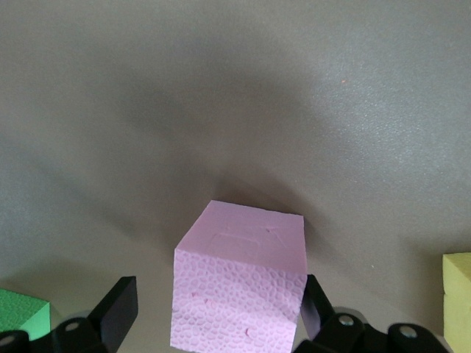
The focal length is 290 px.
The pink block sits 5 centimetres from the gripper's fingertips.
